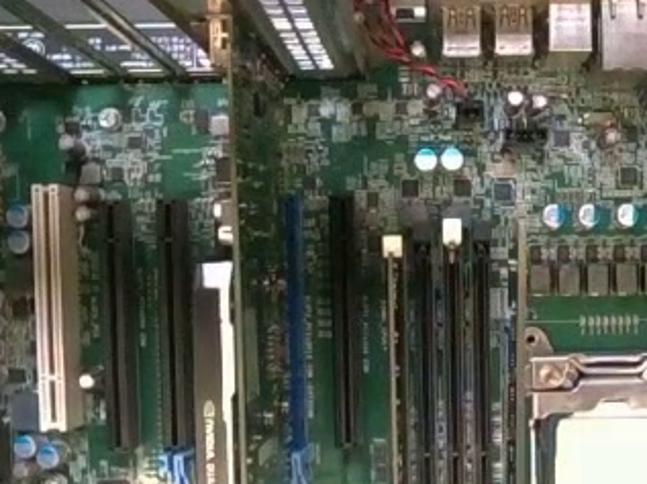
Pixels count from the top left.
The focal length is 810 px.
Point (x=284, y=321) is at a depth of 279 mm.
The distance between the lens and the processor at (x=615, y=466) is 270 mm.
The processor at (x=615, y=466) and point (x=643, y=123) sit about 125 mm from each other.
Judging by eye, point (x=643, y=123) is 283 mm from the camera.
